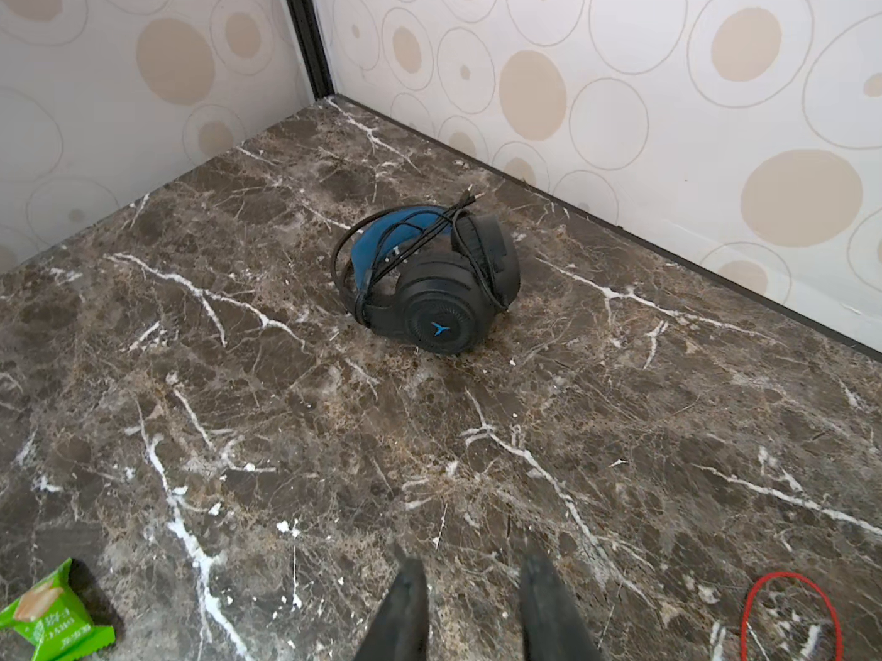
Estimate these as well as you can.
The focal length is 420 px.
Seen from the wrist camera, the black headphones at (434, 280) is offset from the fingertips by 33 mm left.
Projected onto the approach axis, the distance from the fingertips to the black headphones at (434, 280) comes to 297 mm.
